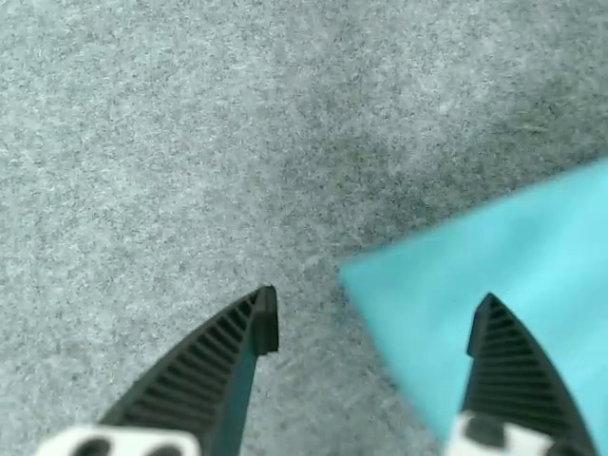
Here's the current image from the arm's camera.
In the real scene, the teal shirt near (513,247) and the spot at pixel (305,304) are separated by 4.4 in, point to point.
The z-distance from the camera to the teal shirt near (513,247) is 8.8 in.
The spot at pixel (543,369) is at a depth of 3.6 in.
The distance between the camera and the spot at pixel (55,161) comes out to 9.6 in.
